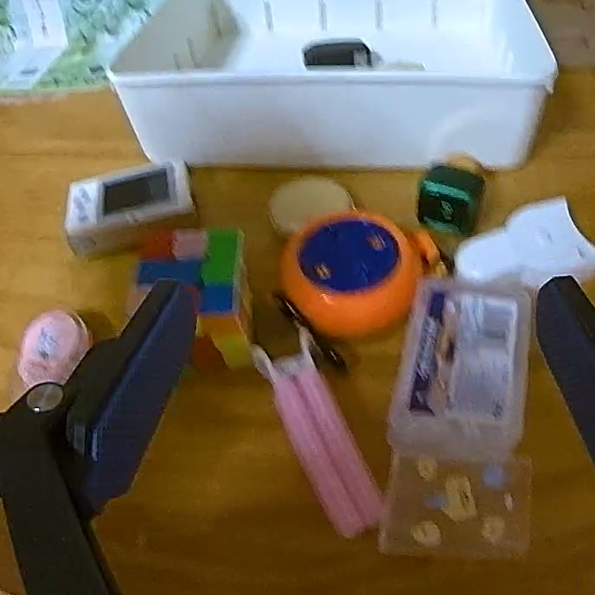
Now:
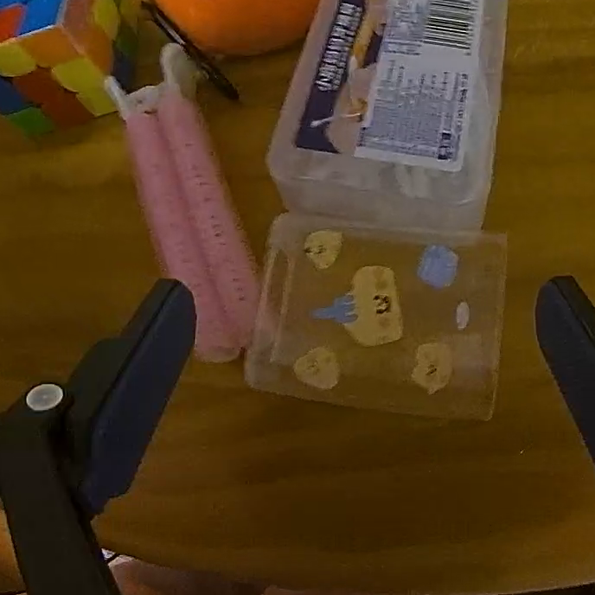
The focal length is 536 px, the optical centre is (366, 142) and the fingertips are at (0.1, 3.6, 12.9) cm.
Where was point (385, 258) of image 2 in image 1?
[462, 471]
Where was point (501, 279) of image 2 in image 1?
[529, 483]
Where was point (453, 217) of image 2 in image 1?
[499, 449]
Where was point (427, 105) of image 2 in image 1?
[486, 385]
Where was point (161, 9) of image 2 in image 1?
[292, 302]
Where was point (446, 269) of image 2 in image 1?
[497, 477]
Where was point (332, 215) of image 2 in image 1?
[428, 450]
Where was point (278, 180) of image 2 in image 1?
[395, 430]
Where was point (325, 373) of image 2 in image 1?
[431, 536]
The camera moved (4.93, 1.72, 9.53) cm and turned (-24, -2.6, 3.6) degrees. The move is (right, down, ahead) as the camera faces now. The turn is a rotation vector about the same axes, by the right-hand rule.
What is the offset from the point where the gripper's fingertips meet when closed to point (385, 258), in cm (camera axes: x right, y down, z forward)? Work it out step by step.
Same point in image 1: (462, 471)
Lens distortion: too large to triangulate
Depth by eye ≈ 12.3 cm
Right of the camera = (x - centre x) · depth / focal length = (385 - 366) · 12.3 / 536 = 0.4 cm
Down from the camera = (y - centre y) · depth / focal length = (258 - 142) · 12.3 / 536 = 2.7 cm
From the fingertips = (right, down, depth) - fingertips = (0.4, 2.7, 12.3) - (0.1, 3.6, 12.9) = (0.3, -0.9, -0.6) cm
Would closing now pinch that exact spot? maybe
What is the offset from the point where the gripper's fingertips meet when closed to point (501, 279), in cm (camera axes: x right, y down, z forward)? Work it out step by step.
Same point in image 1: (529, 483)
Lens distortion: too large to triangulate
Depth by eye ≈ 11.7 cm
Right of the camera ≈ 3.1 cm
Down from the camera ≈ 3.1 cm
From the fingertips = (right, down, depth) - fingertips = (3.1, 3.1, 11.7) - (0.1, 3.6, 12.9) = (3.0, -0.5, -1.2) cm
Would closing now pinch that exact spot? maybe
